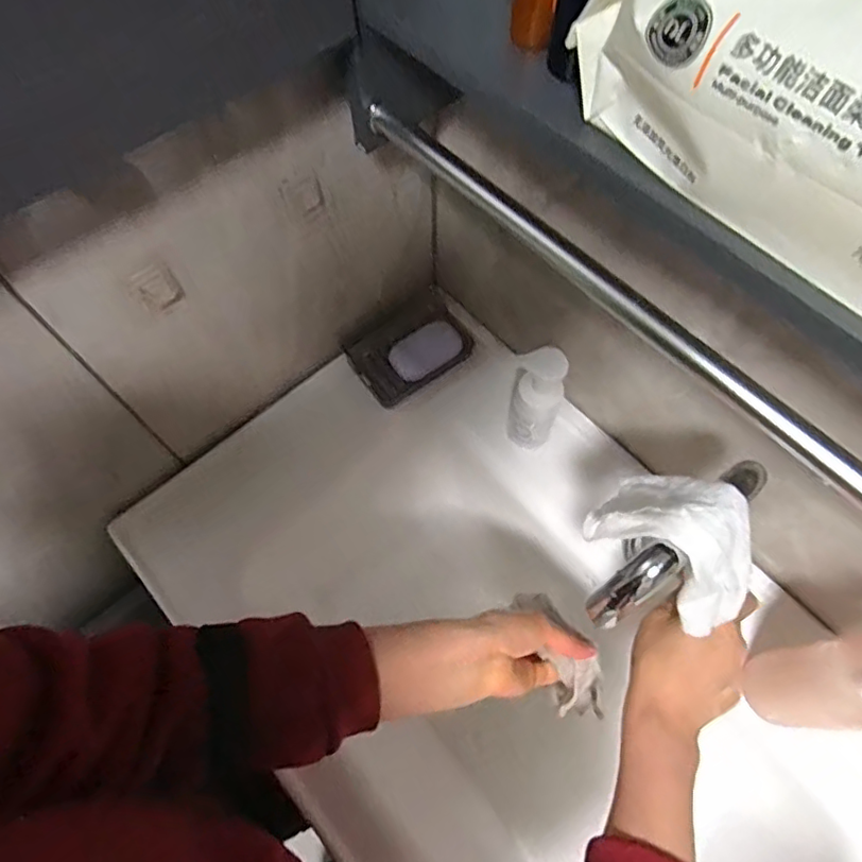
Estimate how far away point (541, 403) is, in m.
0.588
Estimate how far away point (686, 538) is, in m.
0.358
